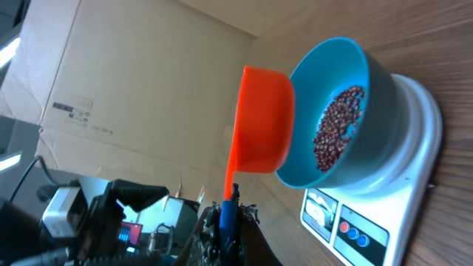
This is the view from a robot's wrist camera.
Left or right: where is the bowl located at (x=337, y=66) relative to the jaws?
right
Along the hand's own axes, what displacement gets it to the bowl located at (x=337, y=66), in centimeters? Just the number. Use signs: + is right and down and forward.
(+12.4, -2.2, +22.8)
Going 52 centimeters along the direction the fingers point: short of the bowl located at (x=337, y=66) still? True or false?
False
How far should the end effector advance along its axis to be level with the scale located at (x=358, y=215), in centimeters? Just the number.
13.0
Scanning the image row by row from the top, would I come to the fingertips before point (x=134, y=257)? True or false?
True
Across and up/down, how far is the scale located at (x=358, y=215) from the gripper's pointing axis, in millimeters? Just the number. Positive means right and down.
(+136, +121)
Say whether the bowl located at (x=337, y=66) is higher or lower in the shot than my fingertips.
Higher
